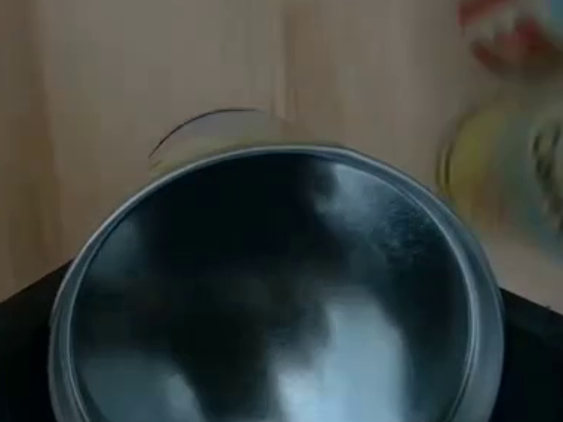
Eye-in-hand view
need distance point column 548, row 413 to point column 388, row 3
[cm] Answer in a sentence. Taking depth into account, point column 548, row 413 and point column 388, row 3 are 19.5 cm apart.
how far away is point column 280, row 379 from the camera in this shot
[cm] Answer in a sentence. The picture puts point column 280, row 379 at a depth of 8.8 cm.
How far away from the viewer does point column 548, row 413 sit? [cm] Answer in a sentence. Measured from the camera, point column 548, row 413 is 7.1 cm away.
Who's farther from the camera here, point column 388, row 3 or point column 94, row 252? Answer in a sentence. Of point column 388, row 3 and point column 94, row 252, the more remote from the camera is point column 388, row 3.
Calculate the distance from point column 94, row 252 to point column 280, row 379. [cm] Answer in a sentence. Point column 280, row 379 lies at a distance from point column 94, row 252 of about 4.0 cm.
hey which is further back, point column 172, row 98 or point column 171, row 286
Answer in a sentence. Of point column 172, row 98 and point column 171, row 286, the camera is farther from point column 172, row 98.
